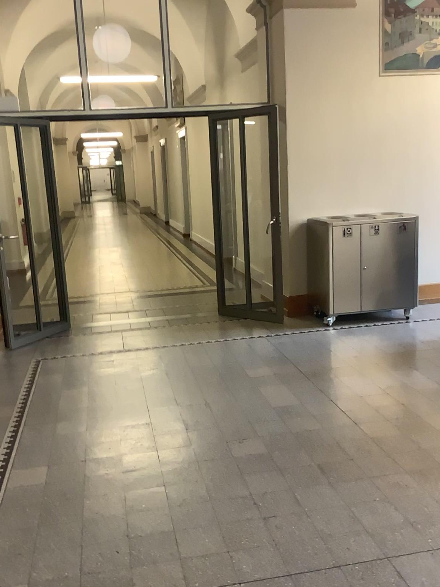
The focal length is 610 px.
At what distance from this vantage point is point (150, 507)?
112 inches

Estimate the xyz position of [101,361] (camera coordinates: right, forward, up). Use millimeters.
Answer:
(-970, 4963, -563)

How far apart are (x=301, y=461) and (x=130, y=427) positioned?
1115 mm

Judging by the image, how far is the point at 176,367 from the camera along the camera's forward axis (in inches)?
188

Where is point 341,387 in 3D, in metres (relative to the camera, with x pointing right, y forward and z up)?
(0.84, 4.22, -0.65)

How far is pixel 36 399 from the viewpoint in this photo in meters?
4.27

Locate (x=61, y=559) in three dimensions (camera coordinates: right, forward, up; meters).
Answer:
(-0.65, 2.49, -1.09)

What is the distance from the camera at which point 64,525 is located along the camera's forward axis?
8.98 ft

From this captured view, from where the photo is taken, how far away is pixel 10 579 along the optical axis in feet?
7.84

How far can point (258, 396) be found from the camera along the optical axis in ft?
13.6

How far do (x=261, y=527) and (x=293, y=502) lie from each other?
25 centimetres

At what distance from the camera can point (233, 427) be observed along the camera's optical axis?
12.1ft

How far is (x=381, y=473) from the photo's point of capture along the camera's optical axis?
3.05m

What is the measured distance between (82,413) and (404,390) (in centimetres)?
216

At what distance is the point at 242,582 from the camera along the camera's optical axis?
2319 mm
